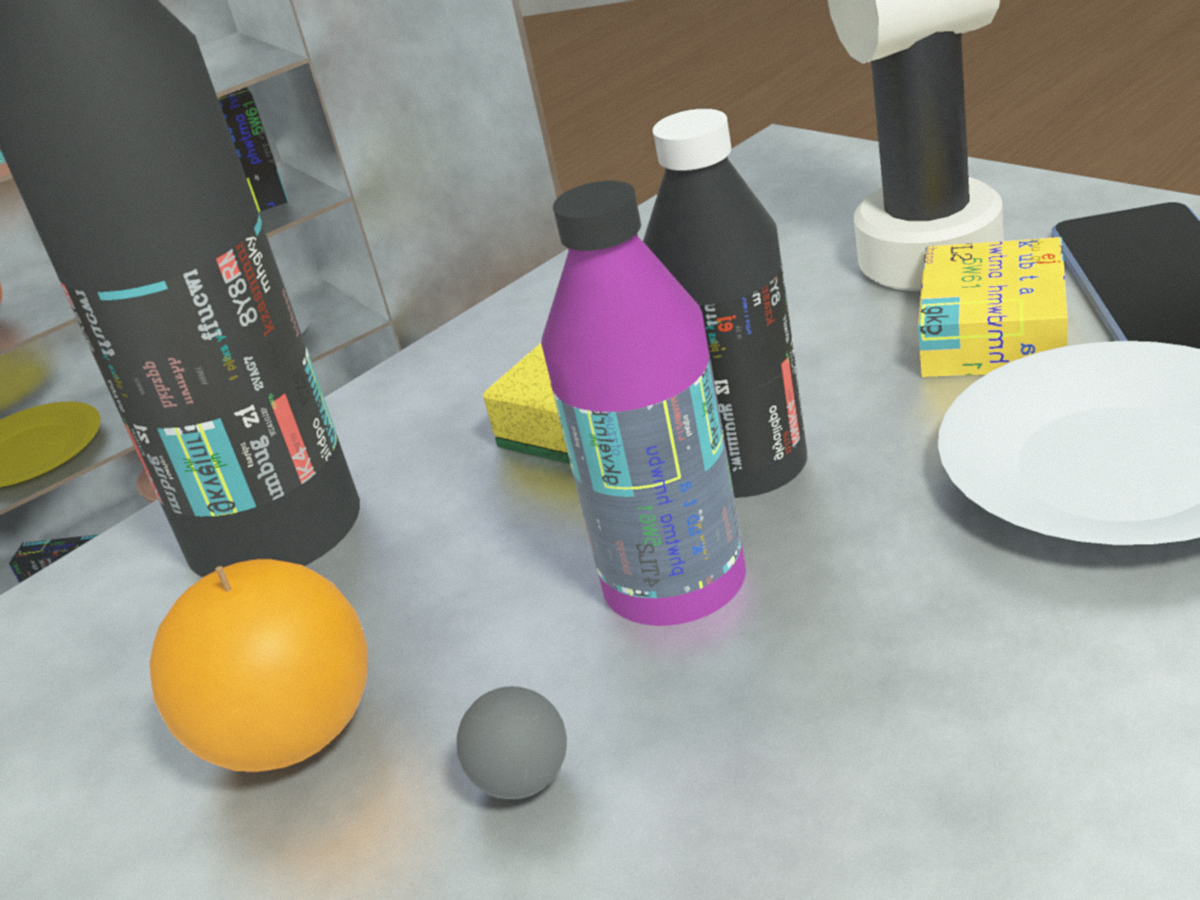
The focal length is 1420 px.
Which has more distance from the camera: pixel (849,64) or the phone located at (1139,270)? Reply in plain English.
Looks like pixel (849,64).
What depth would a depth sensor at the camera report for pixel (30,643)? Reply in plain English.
The camera is 25.7 inches from pixel (30,643).
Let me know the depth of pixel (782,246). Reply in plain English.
About 32.9 inches from the camera.
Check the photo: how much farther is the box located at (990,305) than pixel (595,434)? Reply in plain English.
Around 5.8 inches, I think.
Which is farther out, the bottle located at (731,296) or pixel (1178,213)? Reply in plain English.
It would be pixel (1178,213).
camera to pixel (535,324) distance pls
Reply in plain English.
Roughly 32.1 inches from the viewpoint.
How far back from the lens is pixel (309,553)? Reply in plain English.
Approximately 26.0 inches.
